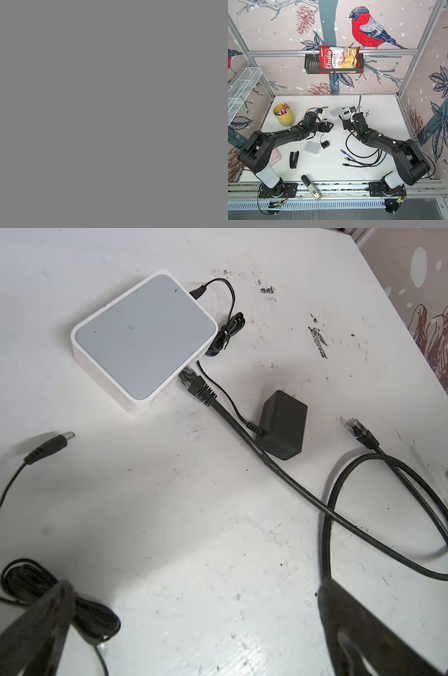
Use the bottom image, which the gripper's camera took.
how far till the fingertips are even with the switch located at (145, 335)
About 14.4 centimeters, forward only.
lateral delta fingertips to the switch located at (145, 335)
Estimate: 3.5 centimeters left.
